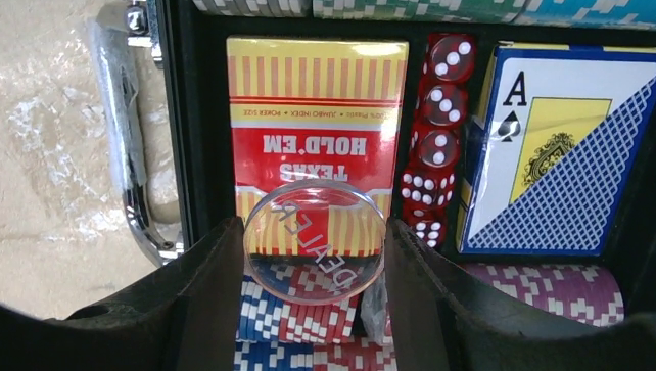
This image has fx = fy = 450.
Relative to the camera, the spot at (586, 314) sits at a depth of 194 mm.
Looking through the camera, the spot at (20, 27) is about 176 mm away.
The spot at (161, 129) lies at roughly 197 mm from the camera.
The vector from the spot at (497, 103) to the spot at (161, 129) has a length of 142 mm.
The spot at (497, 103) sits 168 mm from the camera.
